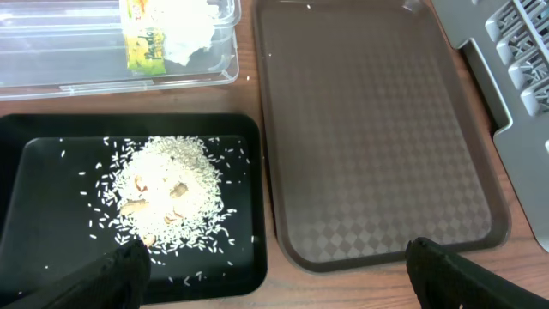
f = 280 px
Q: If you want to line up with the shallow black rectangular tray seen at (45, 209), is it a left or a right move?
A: Left for the shallow black rectangular tray seen at (45, 209).
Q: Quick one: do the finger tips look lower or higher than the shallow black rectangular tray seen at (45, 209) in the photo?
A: The finger tips are lower in the photo.
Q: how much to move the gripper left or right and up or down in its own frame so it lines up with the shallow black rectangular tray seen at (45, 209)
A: Aligning the claw with the shallow black rectangular tray seen at (45, 209) in the gripper's frame takes 9.5in left and 4.1in down.
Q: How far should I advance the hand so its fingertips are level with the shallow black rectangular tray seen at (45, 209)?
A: About 6.3in along the axis.
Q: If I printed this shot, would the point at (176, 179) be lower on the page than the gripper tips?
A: No.
